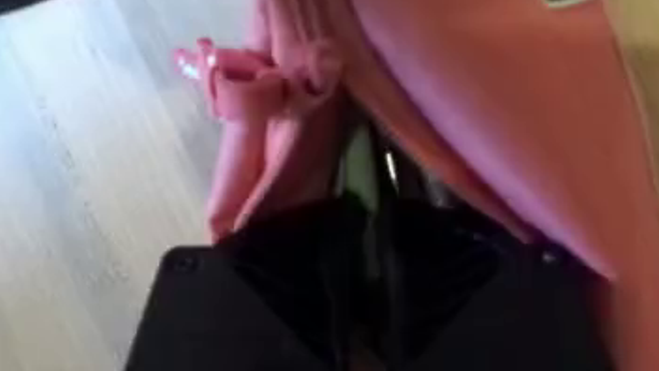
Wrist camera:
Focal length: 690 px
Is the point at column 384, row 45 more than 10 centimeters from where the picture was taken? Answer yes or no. Yes.
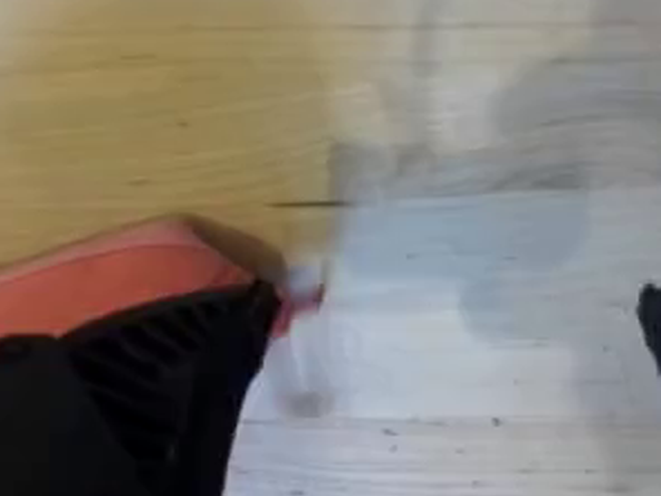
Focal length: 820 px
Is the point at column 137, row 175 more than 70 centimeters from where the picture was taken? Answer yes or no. No.
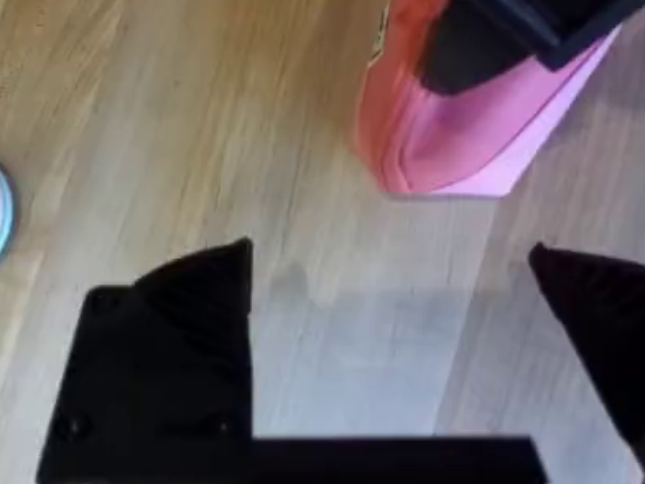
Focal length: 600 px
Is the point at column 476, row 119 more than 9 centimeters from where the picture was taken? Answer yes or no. Yes.
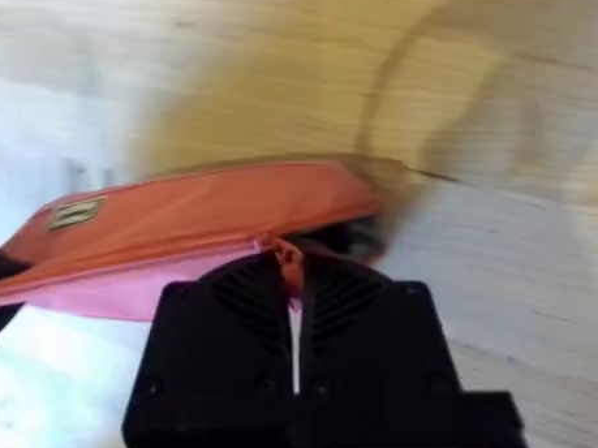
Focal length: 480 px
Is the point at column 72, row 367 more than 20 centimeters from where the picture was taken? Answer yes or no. Yes.
